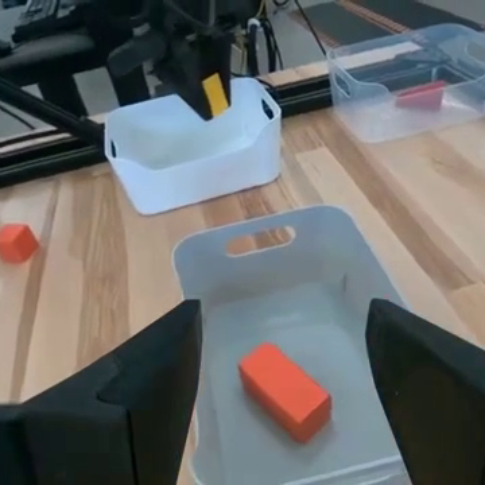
If you read the photo like a line of Hebrew text, does the red block @ (422,96) come after or before the middle? Answer: before
Which sits closer to the frame's left border: the red block @ (422,96) or the orange block @ (284,390)? Answer: the orange block
In pixel coordinates with the origin at the top-left and y increasing downward, which has the smaller y value: the orange block @ (284,390) or the red block @ (422,96)? Answer: the red block
Assuming they are the same real size, which would fill less of this camera's frame, the red block @ (422,96) or the orange block @ (284,390)? Answer: the red block
